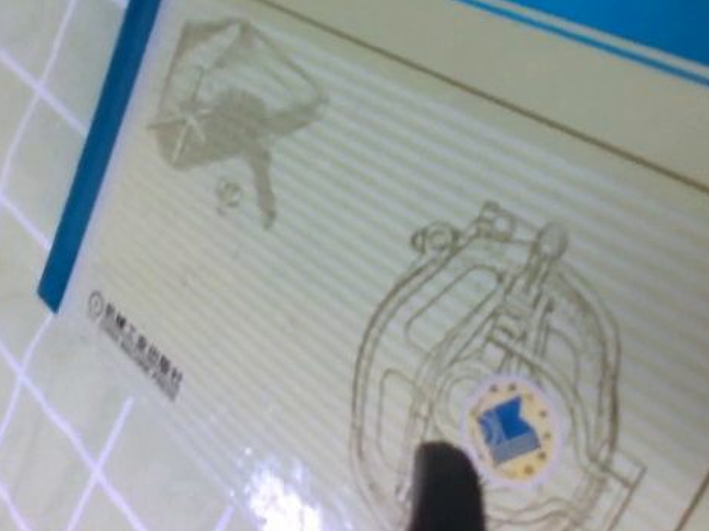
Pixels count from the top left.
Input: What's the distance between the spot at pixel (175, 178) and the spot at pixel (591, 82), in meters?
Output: 0.110 m
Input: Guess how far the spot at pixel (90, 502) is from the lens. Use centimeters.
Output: 26.7 cm
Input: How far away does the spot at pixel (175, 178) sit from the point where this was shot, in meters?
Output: 0.225 m
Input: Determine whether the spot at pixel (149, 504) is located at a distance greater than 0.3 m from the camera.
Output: no
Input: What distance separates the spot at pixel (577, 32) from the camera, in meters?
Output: 0.153 m
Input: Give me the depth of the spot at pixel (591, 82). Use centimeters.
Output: 15.2 cm
